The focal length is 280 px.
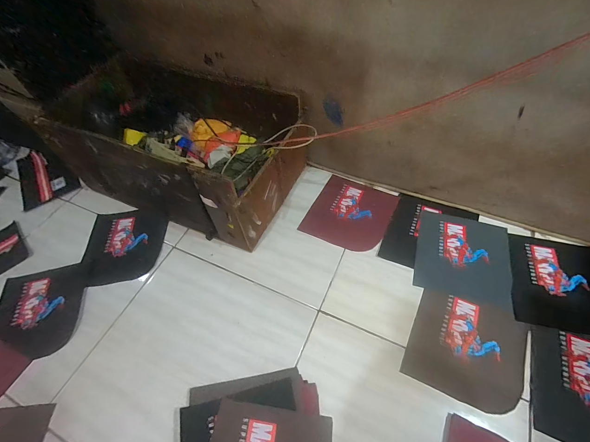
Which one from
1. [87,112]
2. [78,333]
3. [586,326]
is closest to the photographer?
[586,326]

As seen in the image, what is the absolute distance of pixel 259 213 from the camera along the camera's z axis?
25.73 inches

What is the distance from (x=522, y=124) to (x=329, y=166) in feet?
1.405

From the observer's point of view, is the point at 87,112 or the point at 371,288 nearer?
the point at 371,288

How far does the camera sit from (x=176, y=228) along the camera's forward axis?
0.771 meters

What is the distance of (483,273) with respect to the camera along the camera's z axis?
24.66 inches

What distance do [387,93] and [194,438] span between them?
0.755 meters

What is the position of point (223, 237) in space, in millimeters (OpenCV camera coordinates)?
(-175, 42, 681)

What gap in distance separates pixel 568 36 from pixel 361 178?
466 millimetres

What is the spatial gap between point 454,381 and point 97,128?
0.998 meters

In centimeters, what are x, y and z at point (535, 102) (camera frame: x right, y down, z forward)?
(42.6, -20.8, 50.0)

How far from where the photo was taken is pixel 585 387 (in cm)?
49.0

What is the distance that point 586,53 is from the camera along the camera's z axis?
427 mm

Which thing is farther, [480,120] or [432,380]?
[480,120]

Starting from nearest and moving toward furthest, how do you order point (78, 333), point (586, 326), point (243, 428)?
point (243, 428)
point (586, 326)
point (78, 333)

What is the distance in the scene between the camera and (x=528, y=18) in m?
0.452

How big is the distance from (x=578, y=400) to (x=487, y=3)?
69.3 centimetres

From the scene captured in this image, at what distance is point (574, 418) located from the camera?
47.0 centimetres

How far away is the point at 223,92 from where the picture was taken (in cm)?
79.0

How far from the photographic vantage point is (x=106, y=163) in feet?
2.312

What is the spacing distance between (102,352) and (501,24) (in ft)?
3.175

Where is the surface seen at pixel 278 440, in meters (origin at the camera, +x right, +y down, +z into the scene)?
(-0.029, 0.379, 0.469)

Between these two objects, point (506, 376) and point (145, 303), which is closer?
point (506, 376)
